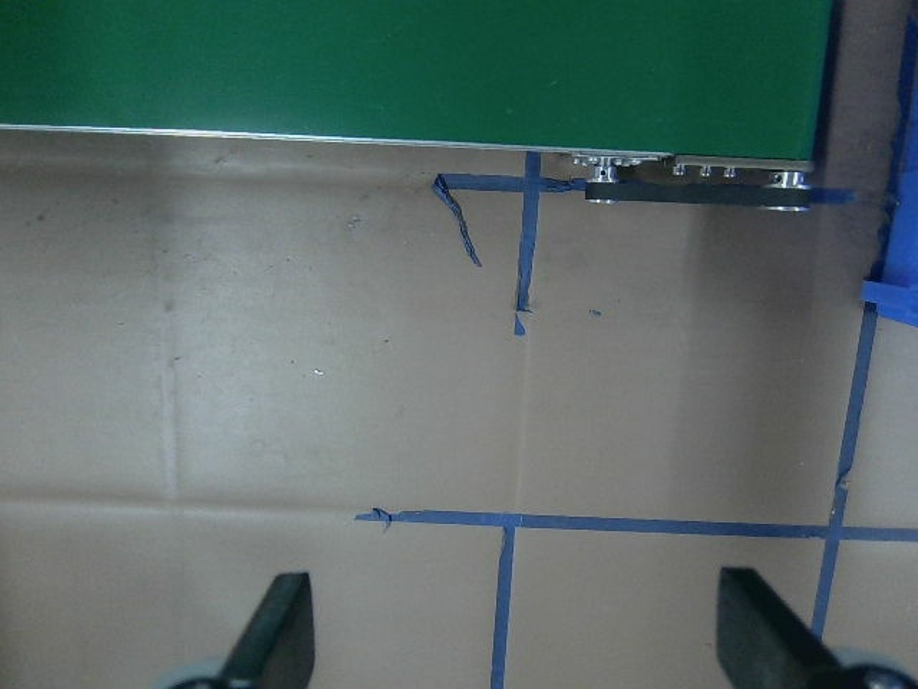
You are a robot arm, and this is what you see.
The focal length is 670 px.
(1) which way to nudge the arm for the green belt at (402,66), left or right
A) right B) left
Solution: B) left
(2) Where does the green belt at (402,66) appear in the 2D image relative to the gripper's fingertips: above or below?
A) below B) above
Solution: B) above
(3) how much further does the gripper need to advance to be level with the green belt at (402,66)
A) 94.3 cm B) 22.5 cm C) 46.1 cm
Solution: B) 22.5 cm
